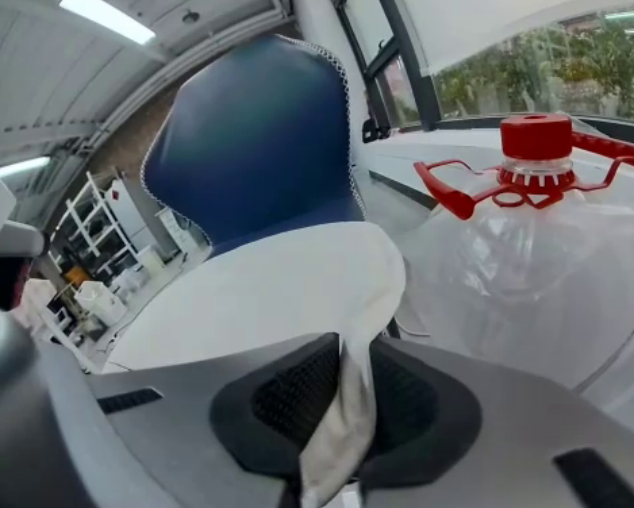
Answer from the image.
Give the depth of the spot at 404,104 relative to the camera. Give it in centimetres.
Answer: 147.3
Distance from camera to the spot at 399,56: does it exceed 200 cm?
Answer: no
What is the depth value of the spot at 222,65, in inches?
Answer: 12.1
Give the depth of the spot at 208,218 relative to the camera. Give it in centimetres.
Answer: 44.1
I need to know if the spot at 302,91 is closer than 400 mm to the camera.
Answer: yes
